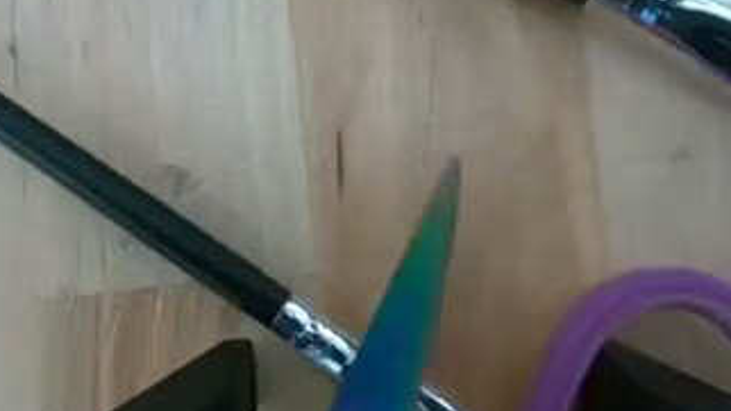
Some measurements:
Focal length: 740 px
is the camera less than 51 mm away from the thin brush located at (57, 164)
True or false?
false
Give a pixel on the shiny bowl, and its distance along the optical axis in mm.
I don't see any shiny bowl in this image.
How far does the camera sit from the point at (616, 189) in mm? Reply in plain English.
The point at (616, 189) sits about 106 mm away.
